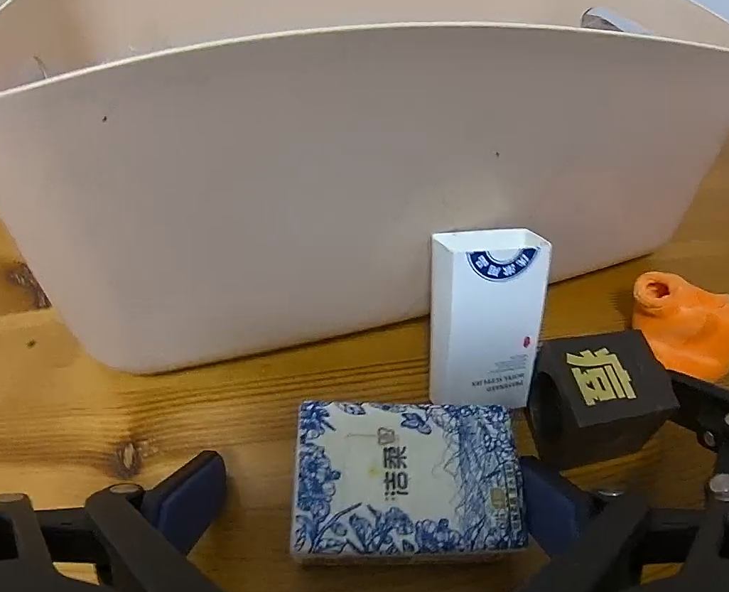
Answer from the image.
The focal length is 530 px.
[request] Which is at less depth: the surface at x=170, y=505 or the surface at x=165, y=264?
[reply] surface at x=170, y=505
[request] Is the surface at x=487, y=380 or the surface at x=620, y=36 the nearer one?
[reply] surface at x=620, y=36
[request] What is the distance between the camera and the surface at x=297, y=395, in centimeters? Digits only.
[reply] 18
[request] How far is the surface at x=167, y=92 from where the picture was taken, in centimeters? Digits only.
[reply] 10
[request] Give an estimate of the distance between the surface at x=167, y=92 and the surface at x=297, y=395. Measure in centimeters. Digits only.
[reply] 11
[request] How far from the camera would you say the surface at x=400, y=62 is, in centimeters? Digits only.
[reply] 11
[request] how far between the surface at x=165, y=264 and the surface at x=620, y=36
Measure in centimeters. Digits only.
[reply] 14
